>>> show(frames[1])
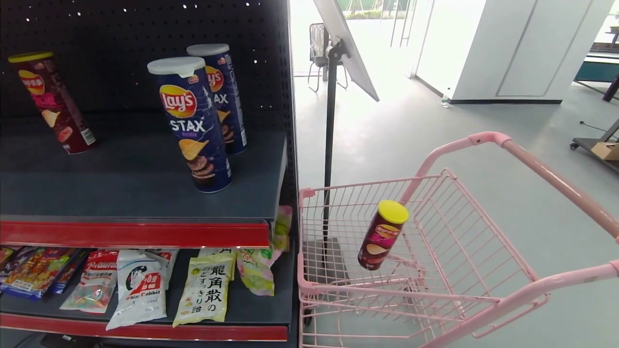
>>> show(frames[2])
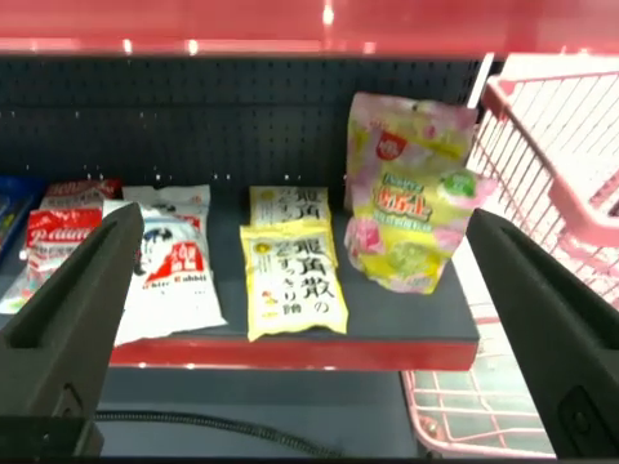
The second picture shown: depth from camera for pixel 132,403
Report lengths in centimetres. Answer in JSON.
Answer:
{"estimate_cm": 69.0}
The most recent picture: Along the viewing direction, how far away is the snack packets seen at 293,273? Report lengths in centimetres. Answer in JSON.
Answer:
{"estimate_cm": 49.0}
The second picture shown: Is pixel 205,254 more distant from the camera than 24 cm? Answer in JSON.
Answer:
{"estimate": true}
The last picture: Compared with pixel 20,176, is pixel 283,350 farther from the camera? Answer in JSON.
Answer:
{"estimate": false}
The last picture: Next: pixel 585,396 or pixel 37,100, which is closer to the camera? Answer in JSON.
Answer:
{"estimate": "pixel 585,396"}
